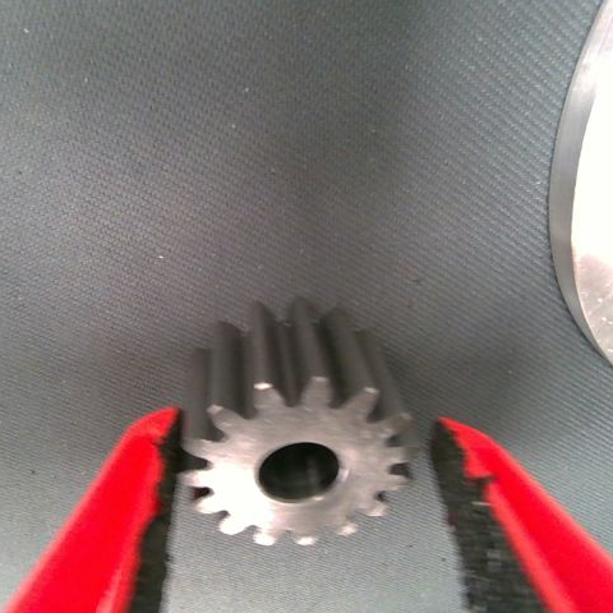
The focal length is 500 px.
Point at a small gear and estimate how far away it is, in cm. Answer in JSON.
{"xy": [298, 420], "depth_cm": 7.9}
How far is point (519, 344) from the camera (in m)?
0.10
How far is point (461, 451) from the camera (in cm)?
8.5
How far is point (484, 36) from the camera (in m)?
0.07
